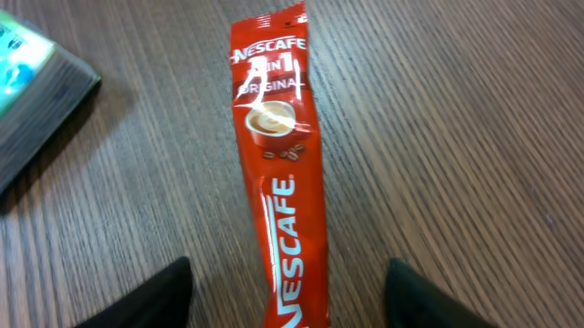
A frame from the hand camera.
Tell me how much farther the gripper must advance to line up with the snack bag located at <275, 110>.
About 36 millimeters along the axis.
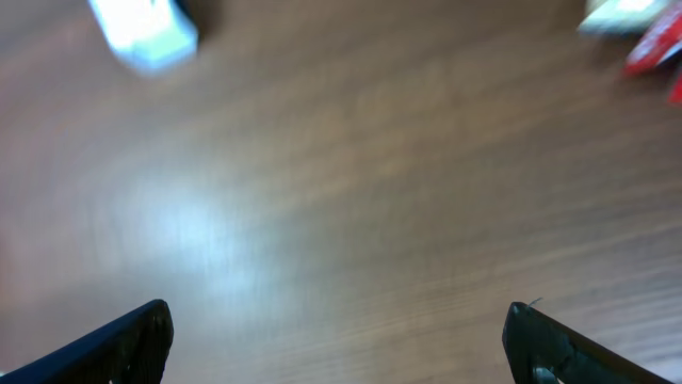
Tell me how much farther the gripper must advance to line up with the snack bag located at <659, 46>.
About 239 millimeters along the axis.
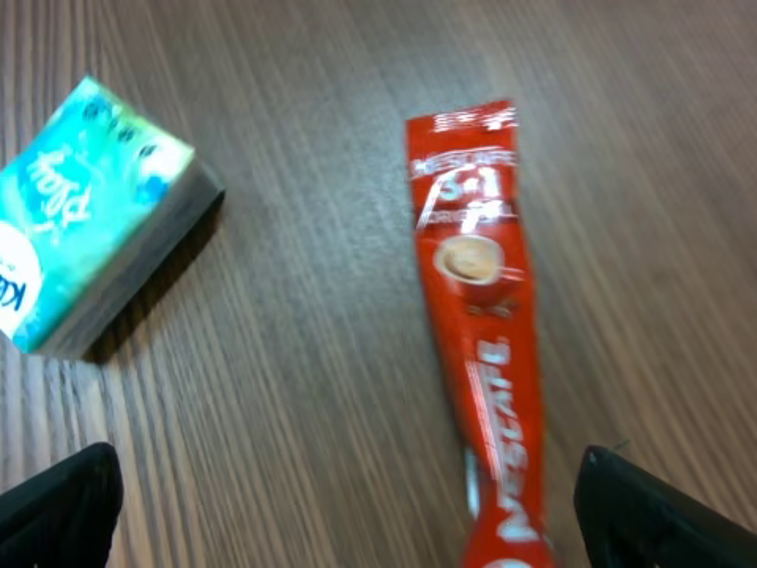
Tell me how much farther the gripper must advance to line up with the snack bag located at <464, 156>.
About 86 millimeters along the axis.
